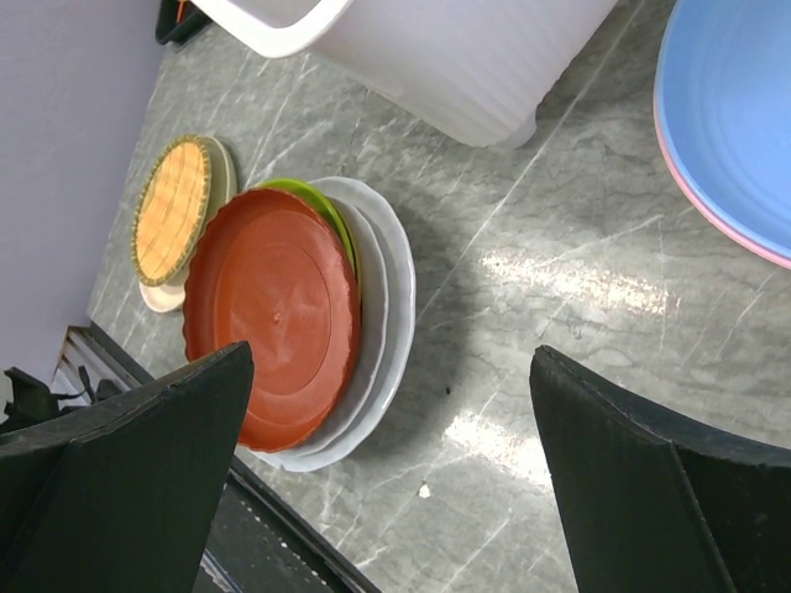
In a top-bottom mirrored copy of this photo, which side shows the light blue plate at pixel 723,74, right or left? right
Which border of the image, left or right, is nearer to the red plate at pixel 270,283? left
Pushed sideways the short way to the frame's border, which border does the red plate at pixel 270,283 hit, left or right? left
If this picture were projected onto a screen, which side would the light blue plate at pixel 723,74 be on for the audience in front: right or left? right
